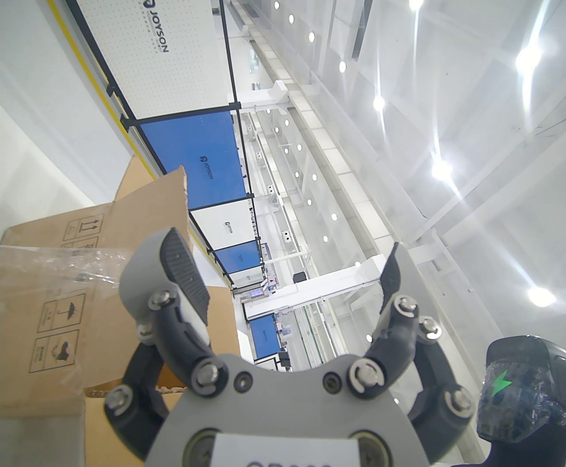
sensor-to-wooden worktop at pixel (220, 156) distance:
No wooden worktop in this image.
